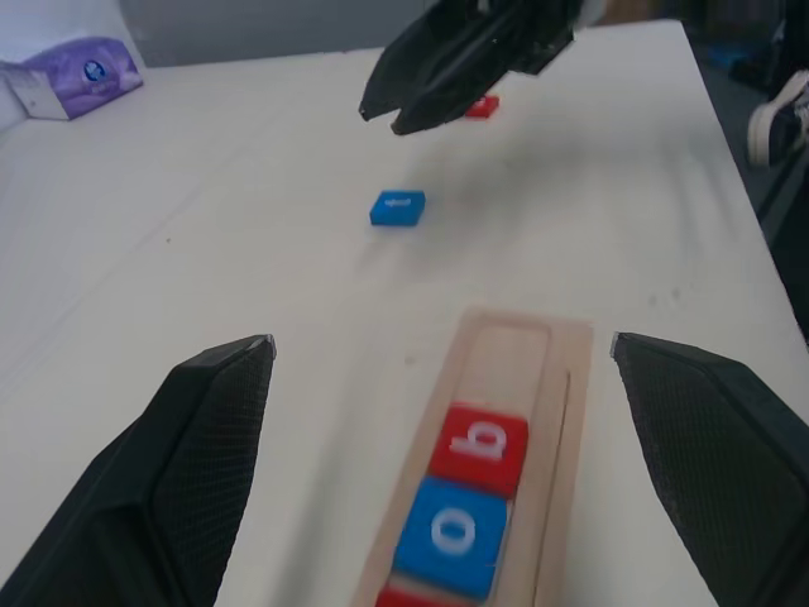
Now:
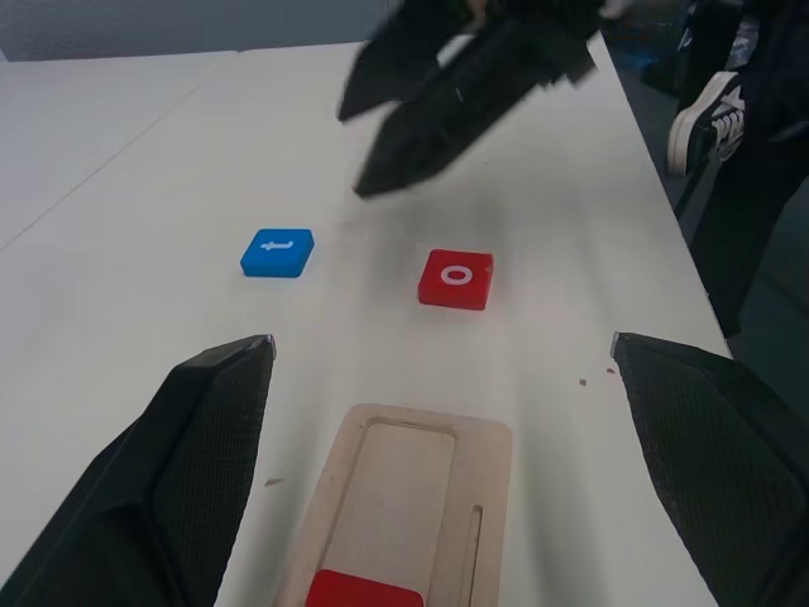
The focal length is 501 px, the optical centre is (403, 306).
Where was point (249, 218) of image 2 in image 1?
[369, 184]
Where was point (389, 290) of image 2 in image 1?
[490, 236]
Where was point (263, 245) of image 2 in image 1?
[387, 202]
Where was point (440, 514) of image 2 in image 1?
[537, 380]
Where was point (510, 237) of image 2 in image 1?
[592, 198]
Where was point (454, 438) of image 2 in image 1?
[547, 334]
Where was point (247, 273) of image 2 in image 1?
[374, 223]
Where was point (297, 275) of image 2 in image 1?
[414, 224]
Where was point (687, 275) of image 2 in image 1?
[749, 227]
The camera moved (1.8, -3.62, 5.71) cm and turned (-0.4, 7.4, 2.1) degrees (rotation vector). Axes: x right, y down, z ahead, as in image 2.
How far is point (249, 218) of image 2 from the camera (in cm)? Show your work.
In image 1: (369, 184)
Lens distortion: small
With the camera's turn undone = (369, 184) rotated by (0.4, -7.4, -2.1) degrees = (298, 181)
Parallax in x = 298 - 249 = 49 px
Pixels from centre = 298 - 403 = -105 px
Depth = (focal length * move right - pixels from centre * move ahead) / parallax = (501 * 1.8 - (-105) * 5.71) / 49 = (901.8 - (-599.55)) / 49 = 1501.35 / 49 = 30.6 cm
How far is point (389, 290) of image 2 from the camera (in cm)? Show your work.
In image 1: (490, 236)
Lens distortion: small
With the camera's turn undone = (490, 236) rotated by (0.4, -7.4, -2.1) degrees = (422, 231)
Parallax in y = 231 - 290 = -59 px
Pixels from centre = 231 - 306 = -75 px
Depth = (focal length * move down - pixels from centre * move ahead) / parallax = (501 * (-3.62) - (-75) * 5.71) / (-59) = (-1813.62 - (-428.25)) / (-59) = -1385.37 / (-59) = 23.5 cm
